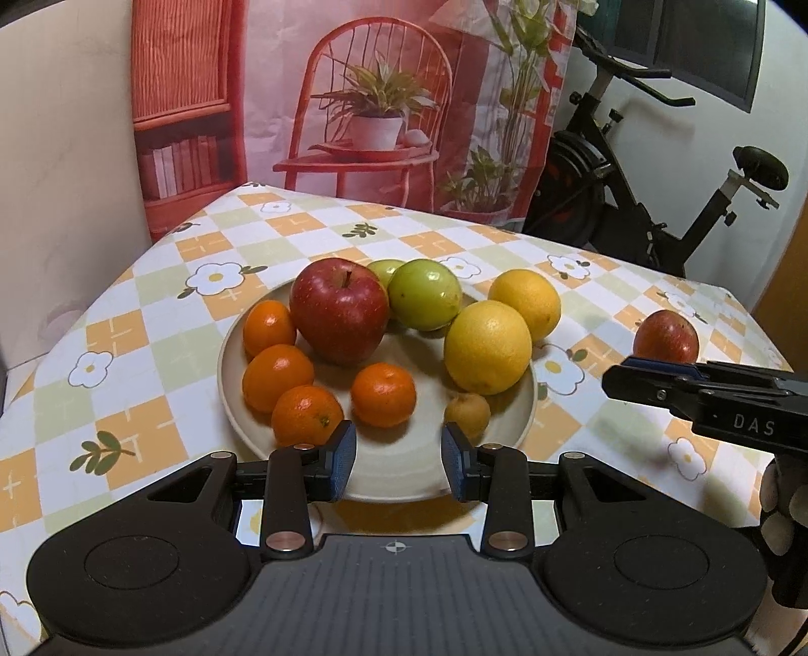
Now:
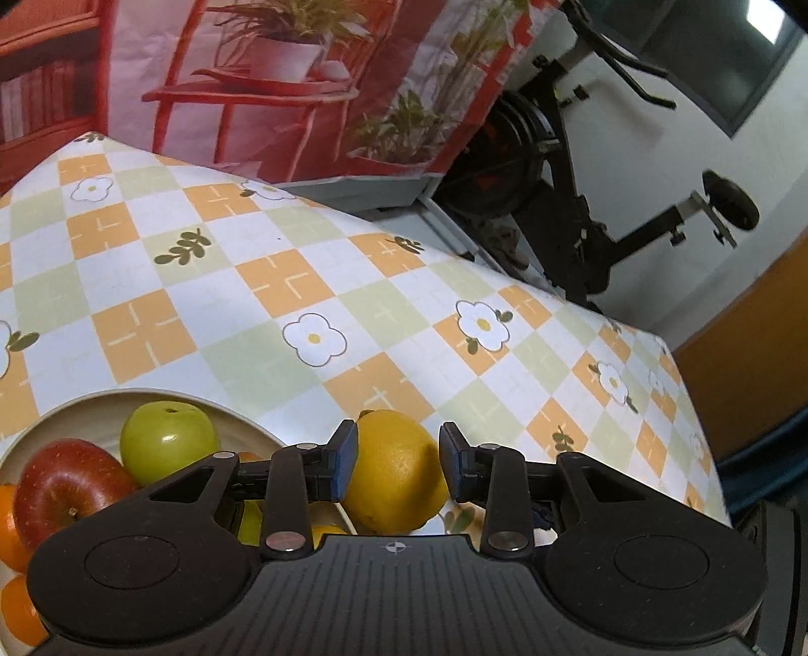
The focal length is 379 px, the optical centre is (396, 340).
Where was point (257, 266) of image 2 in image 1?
[412, 238]
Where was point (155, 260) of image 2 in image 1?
[343, 235]
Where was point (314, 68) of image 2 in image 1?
[401, 137]
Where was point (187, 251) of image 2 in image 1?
[362, 232]
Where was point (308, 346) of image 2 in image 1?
[458, 270]
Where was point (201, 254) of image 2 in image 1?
[372, 233]
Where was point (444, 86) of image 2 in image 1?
[505, 137]
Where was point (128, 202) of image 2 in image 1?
[308, 212]
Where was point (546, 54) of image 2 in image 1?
[578, 90]
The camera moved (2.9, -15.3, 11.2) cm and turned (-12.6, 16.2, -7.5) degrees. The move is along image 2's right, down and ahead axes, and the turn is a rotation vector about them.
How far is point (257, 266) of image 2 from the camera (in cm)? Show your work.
Same point in image 1: (412, 238)
Lens distortion: too large to triangulate
Depth: about 26.3 cm
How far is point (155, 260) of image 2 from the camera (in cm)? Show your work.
Same point in image 1: (343, 235)
Lens distortion: too large to triangulate
Depth: about 22.5 cm
